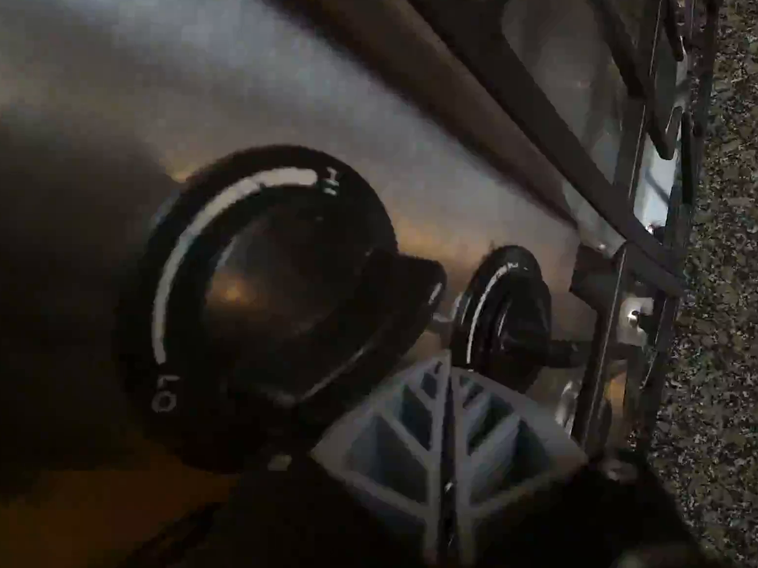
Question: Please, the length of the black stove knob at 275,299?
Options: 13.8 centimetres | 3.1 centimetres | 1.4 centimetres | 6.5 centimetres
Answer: 6.5 centimetres

